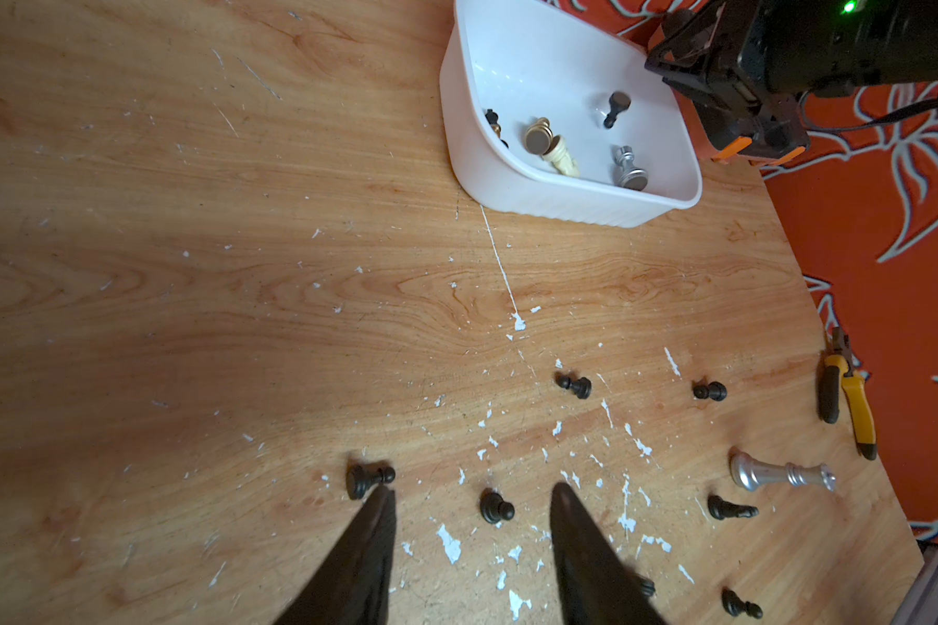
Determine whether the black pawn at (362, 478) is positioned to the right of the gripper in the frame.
no
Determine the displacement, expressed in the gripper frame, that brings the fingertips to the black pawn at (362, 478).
left by 2.2 in, then down by 2.6 in, then forward by 2.3 in
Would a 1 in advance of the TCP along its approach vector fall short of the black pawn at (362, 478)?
yes
